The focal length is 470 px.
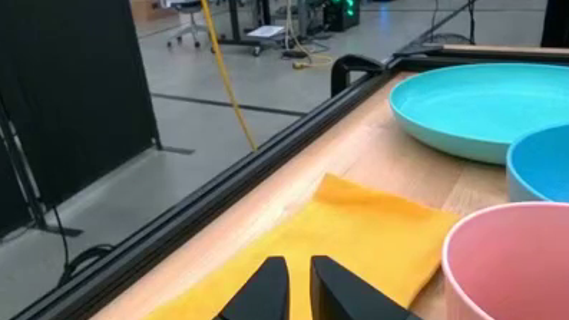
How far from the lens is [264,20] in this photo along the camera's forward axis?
4128mm

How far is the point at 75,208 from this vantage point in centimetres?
187.3

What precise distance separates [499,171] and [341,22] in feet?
12.490

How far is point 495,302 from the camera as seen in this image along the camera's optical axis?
185mm

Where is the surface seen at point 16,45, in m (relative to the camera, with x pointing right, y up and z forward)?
(-0.986, 0.422, 1.657)

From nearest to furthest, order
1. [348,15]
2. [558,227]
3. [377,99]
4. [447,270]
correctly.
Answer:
[447,270] < [558,227] < [377,99] < [348,15]

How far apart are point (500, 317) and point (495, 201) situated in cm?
20.6

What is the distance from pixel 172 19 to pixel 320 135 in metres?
4.568

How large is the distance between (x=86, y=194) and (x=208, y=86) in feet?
4.747

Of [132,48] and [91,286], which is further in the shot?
[132,48]

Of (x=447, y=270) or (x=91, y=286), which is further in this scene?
(x=91, y=286)

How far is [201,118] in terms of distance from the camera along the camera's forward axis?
2.728m

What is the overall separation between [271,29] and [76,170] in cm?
248.6

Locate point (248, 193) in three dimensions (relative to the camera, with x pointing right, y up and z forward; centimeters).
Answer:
(-3.3, -3.0, 41.3)

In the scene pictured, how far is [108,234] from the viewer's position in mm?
1688

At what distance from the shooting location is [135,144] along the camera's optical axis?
221.5 cm

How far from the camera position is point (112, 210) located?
185.2 centimetres

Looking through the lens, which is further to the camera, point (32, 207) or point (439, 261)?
point (32, 207)

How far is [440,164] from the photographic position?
0.438 m

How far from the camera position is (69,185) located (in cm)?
189.5

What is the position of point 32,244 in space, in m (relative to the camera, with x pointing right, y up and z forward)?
(-0.952, -0.318, 1.661)

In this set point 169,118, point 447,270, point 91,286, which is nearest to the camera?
point 447,270

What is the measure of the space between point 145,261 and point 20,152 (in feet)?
5.404
